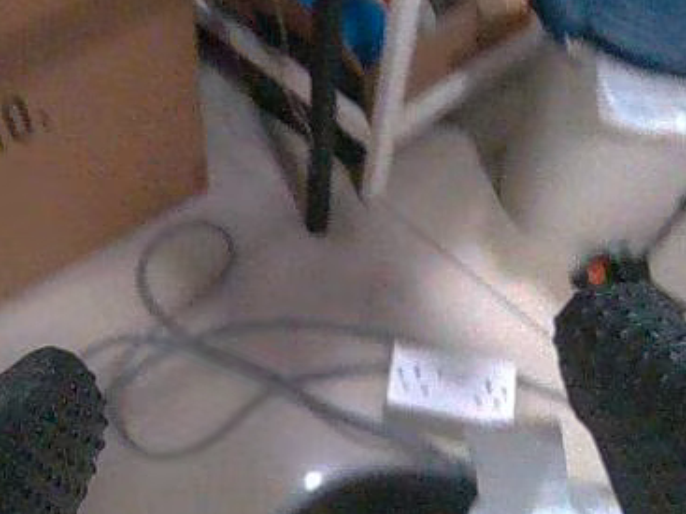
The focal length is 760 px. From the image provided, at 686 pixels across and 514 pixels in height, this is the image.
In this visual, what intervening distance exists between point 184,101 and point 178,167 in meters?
0.09

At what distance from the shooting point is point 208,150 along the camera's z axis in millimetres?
1019

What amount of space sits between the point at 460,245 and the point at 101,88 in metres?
0.47

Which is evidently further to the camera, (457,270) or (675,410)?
(457,270)

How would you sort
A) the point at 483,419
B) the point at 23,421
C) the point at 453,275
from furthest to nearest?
the point at 453,275 > the point at 483,419 > the point at 23,421

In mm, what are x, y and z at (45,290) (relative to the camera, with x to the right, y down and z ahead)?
(-349, 39, 866)

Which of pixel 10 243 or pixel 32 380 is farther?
pixel 10 243

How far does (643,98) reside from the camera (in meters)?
0.76

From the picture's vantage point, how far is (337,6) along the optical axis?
2.392 ft

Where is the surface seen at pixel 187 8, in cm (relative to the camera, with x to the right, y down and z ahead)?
(-15.5, -24.7, 76.4)

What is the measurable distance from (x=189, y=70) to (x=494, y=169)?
0.44 m

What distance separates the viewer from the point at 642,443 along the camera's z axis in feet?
0.27

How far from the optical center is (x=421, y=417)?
791mm

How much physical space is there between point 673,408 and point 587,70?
75.5 cm

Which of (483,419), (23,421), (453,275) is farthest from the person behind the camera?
(453,275)

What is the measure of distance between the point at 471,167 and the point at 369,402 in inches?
15.02

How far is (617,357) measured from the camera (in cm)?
8.7

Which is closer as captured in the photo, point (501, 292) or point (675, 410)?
point (675, 410)

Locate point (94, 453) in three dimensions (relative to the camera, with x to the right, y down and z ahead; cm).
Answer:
(-3.3, 2.6, 9.6)

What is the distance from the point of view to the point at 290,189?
38.94 inches

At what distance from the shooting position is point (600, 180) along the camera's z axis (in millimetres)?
861

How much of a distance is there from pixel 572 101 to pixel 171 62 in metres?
0.42

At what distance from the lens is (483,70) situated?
99.4 cm
